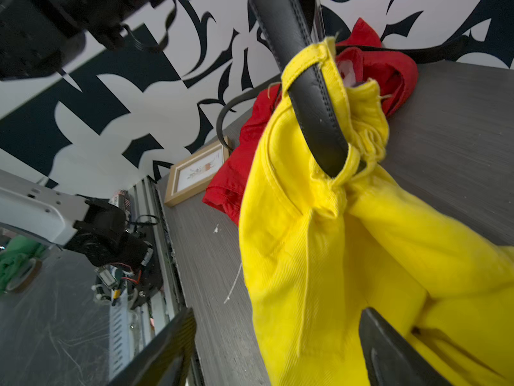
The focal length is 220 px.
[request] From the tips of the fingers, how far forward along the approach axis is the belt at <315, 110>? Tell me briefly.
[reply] 8.6 centimetres forward.
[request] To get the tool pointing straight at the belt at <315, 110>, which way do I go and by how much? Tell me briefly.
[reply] 2.1 centimetres right and 7.1 centimetres up to line up with the belt at <315, 110>.
